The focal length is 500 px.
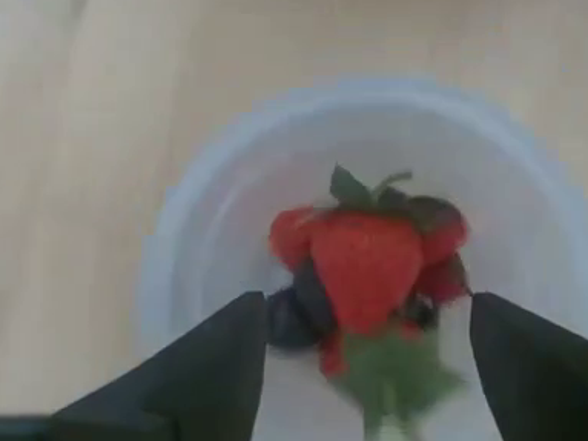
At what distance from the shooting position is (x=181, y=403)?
62 mm

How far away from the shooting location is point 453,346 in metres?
0.18

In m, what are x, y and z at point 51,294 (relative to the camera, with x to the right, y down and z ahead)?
(-0.092, 0.028, 0.190)

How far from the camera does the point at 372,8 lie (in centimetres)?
19.5

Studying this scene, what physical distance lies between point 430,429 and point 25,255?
6.62 inches

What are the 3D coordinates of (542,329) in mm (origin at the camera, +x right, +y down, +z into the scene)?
(42, 19, 82)

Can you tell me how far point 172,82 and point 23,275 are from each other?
0.308 ft

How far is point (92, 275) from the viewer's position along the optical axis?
0.19m

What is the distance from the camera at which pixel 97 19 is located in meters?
0.20

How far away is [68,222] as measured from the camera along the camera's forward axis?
0.632ft

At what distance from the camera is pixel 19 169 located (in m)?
0.20

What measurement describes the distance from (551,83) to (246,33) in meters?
0.12

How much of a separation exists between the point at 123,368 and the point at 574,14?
22.2 centimetres

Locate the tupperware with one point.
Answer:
[375, 226]

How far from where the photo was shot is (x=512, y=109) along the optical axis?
190 millimetres
